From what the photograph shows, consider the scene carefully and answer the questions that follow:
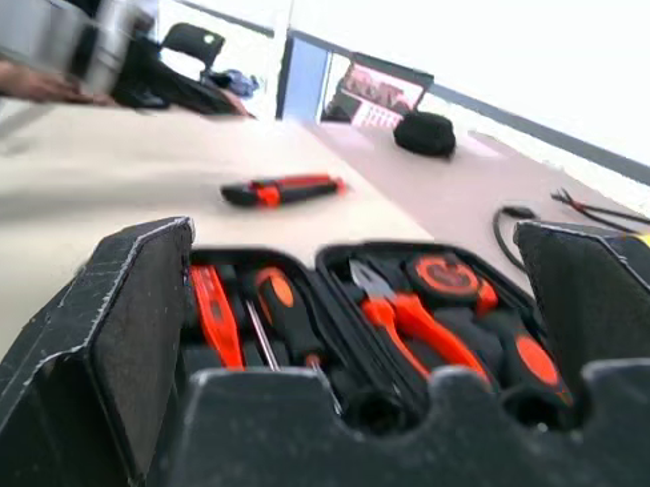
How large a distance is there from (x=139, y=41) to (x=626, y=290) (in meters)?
0.399

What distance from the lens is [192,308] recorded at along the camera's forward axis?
305mm

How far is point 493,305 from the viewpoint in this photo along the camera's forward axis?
14.54 inches

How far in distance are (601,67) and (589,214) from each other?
39.2 centimetres

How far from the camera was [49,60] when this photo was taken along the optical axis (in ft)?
1.158

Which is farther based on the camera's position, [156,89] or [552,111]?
[552,111]

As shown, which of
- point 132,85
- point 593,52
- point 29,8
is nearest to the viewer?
point 29,8

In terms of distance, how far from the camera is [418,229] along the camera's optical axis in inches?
20.50

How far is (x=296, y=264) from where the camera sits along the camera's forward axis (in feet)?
1.168

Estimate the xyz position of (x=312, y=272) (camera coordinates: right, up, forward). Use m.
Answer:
(-0.008, -0.018, 0.351)

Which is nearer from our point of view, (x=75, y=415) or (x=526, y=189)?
(x=75, y=415)

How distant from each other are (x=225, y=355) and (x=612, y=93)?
2.803 ft

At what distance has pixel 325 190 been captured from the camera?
554 millimetres

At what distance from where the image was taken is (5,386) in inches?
2.21

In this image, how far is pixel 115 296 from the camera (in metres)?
0.065

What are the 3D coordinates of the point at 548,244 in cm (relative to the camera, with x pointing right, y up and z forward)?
(3.9, 0.0, 9.2)

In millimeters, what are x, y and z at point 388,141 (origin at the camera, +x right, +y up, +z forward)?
(97, 156, 795)

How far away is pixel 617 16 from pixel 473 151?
0.329m

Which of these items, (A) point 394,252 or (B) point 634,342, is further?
(A) point 394,252

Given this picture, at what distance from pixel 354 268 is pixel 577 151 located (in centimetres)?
69.1

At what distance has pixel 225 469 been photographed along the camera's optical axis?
43mm

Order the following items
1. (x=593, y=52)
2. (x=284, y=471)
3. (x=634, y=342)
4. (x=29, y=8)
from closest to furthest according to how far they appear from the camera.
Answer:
(x=284, y=471) < (x=634, y=342) < (x=29, y=8) < (x=593, y=52)

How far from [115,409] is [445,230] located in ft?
1.614
